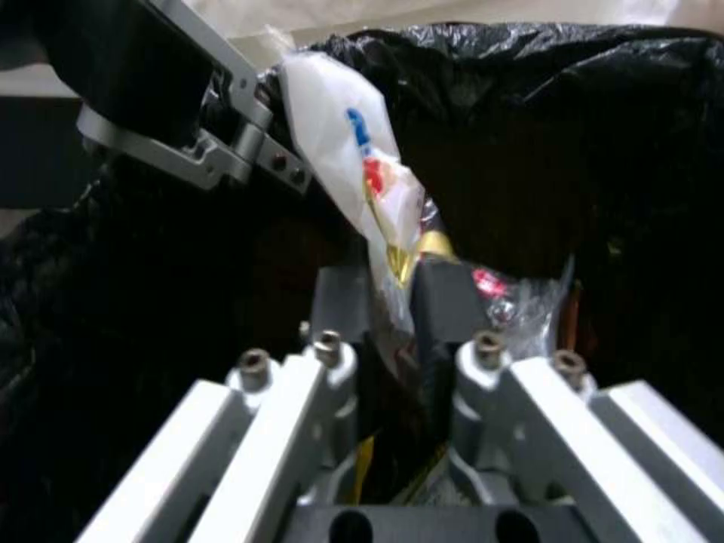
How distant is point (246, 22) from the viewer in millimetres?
453

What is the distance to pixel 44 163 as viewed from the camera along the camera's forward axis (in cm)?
49.6

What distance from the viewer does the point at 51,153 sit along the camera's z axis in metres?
0.494

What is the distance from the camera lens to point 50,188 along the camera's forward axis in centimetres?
50.8
